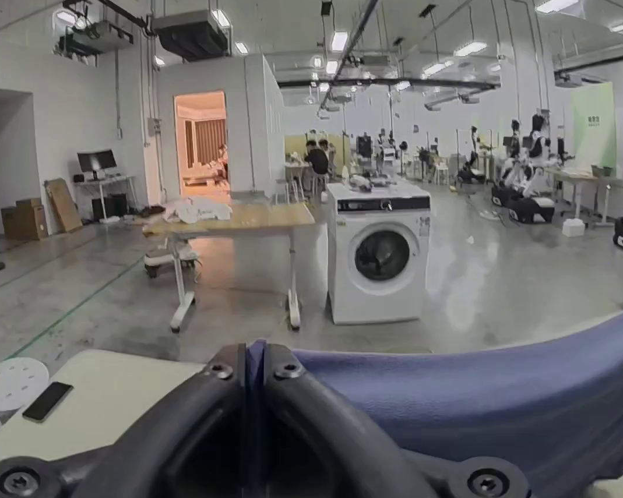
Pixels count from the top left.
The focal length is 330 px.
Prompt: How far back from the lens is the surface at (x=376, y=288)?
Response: 2.11 metres.

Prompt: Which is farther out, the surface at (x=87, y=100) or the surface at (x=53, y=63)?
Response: The surface at (x=87, y=100).

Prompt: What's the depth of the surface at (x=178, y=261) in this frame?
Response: 2.12 metres.

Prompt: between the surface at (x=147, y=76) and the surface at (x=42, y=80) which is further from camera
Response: The surface at (x=147, y=76).

